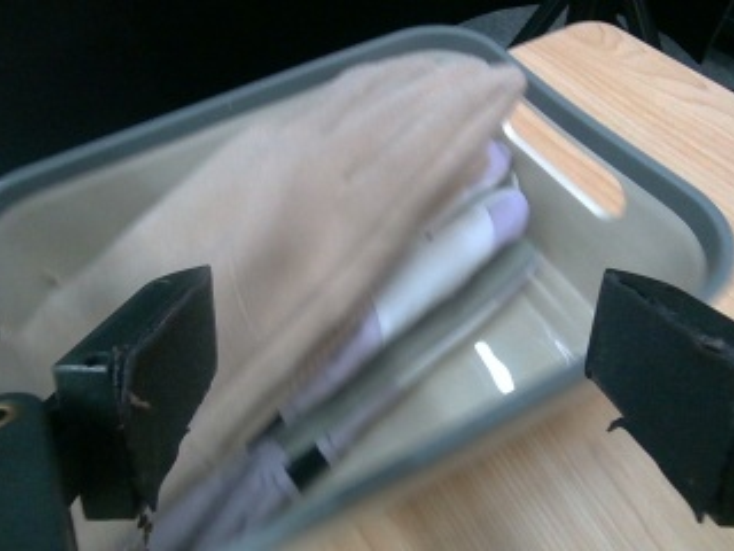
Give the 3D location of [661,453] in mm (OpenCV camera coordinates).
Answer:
(46, 28, 79)

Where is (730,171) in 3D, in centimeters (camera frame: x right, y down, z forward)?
(22.0, -6.3, 30.7)

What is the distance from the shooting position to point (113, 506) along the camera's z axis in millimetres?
66

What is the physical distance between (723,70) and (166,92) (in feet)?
4.396

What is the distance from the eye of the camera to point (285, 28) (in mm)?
860

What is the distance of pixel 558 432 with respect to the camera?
0.729 feet

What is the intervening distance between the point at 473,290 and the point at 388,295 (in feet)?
0.195

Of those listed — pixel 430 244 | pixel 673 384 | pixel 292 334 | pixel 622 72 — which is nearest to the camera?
pixel 673 384

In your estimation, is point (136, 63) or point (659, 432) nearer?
point (659, 432)

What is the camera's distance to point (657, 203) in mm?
192

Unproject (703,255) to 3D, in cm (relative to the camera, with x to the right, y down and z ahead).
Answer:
(11.7, -0.7, 17.6)

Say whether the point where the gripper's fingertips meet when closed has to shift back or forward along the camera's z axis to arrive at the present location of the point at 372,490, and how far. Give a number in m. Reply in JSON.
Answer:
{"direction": "forward", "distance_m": 0.021}

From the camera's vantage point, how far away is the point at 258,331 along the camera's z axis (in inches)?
6.98

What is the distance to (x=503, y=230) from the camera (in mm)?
221

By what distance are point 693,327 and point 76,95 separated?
0.953 meters

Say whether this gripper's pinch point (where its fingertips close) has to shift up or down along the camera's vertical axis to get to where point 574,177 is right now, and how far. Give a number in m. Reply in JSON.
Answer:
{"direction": "up", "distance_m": 0.054}

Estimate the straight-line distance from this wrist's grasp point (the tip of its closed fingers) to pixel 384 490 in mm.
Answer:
54

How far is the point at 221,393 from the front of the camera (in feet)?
0.562

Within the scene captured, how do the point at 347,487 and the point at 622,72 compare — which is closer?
the point at 347,487

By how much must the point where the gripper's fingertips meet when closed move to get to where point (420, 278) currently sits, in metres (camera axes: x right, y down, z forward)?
(0.016, -0.007, 0.085)

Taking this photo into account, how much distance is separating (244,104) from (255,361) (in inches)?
5.53

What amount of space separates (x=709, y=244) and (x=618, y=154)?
0.160ft

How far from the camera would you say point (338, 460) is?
21.1 centimetres

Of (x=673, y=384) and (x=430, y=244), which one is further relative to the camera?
(x=430, y=244)

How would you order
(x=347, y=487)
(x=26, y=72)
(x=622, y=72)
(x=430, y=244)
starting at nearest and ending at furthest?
1. (x=347, y=487)
2. (x=430, y=244)
3. (x=622, y=72)
4. (x=26, y=72)

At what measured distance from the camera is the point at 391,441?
0.221 meters

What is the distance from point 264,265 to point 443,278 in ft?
0.232
